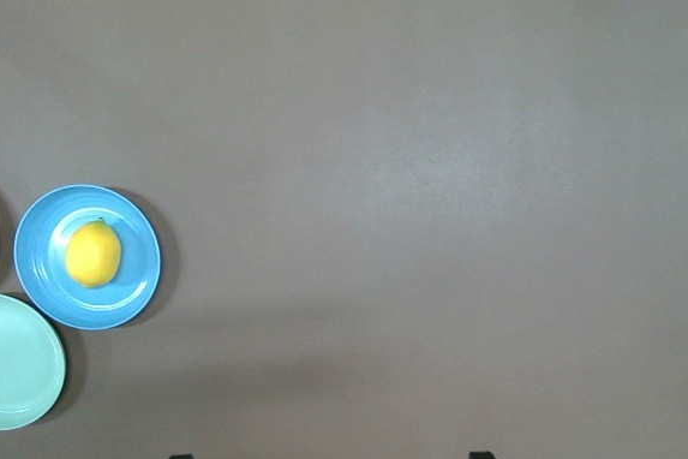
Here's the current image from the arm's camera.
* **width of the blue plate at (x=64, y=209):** 19.5 cm
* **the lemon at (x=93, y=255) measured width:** 7.5 cm
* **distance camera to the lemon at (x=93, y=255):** 59.0 cm
